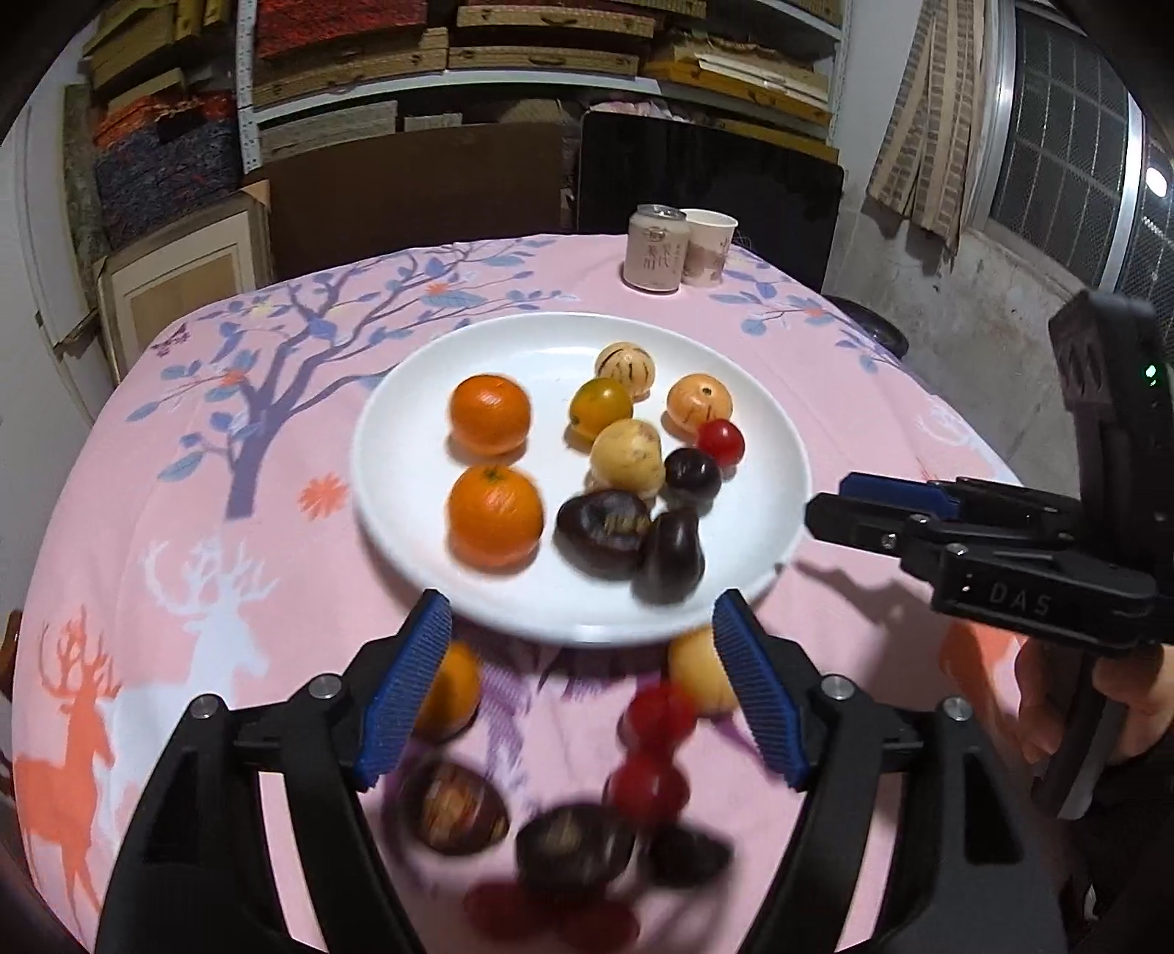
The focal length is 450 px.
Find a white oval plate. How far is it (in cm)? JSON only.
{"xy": [405, 468], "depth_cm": 23.9}
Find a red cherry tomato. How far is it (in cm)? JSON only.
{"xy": [719, 439], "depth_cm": 24.9}
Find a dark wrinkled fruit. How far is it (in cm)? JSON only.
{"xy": [682, 856], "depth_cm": 11.5}
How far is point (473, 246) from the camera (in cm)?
51.3
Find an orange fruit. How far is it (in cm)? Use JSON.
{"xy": [486, 405], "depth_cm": 23.3}
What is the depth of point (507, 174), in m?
1.029
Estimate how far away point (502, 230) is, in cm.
113.7
